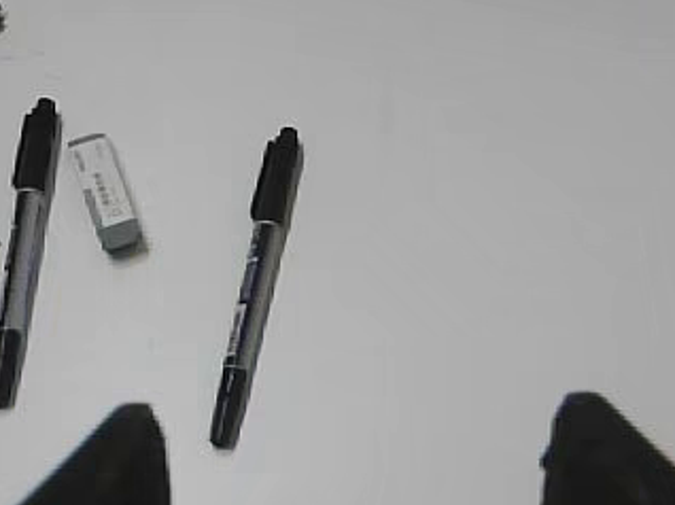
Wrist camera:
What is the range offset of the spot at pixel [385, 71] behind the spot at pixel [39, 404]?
3.1 in.

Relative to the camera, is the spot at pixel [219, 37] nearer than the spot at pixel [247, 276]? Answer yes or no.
No.

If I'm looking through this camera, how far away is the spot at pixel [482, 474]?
12.8 in.

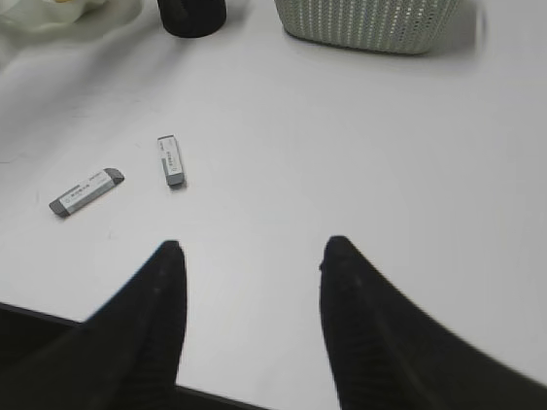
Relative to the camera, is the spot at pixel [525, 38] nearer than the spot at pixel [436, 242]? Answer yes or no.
No.

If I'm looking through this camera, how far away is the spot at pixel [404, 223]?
14.6 in.

